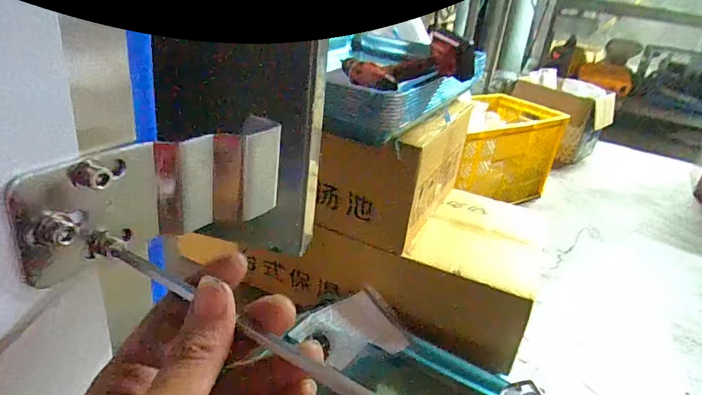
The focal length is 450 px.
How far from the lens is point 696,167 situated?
6.931 feet

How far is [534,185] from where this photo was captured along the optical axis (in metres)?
1.72

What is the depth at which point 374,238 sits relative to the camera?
922 millimetres

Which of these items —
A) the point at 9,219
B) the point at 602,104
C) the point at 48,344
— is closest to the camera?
the point at 9,219

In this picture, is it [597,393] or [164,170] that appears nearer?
[164,170]

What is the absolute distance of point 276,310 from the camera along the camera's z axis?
192 millimetres

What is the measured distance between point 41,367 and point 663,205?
6.632ft

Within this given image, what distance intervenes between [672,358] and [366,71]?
0.94m

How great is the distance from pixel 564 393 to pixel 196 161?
103.6 centimetres

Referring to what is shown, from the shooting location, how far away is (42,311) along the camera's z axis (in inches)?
8.18

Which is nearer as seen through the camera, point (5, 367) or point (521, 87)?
point (5, 367)

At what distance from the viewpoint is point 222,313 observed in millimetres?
181

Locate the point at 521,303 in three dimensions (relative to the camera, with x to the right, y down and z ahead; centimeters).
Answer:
(31.3, 19.4, 82.7)

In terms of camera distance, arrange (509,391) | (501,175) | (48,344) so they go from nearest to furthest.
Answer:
(48,344), (509,391), (501,175)

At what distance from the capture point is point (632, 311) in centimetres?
118.0

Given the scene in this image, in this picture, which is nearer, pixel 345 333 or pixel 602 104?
pixel 345 333

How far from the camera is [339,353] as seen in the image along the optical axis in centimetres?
85.8

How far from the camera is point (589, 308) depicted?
1.18m

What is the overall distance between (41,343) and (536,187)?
5.761ft

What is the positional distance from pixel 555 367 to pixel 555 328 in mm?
97

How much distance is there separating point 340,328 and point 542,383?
51.0 centimetres

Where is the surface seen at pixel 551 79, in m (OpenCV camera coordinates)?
(0.988, -0.580, 2.223)

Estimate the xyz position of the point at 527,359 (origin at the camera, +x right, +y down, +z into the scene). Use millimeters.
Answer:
(420, 385, 1072)
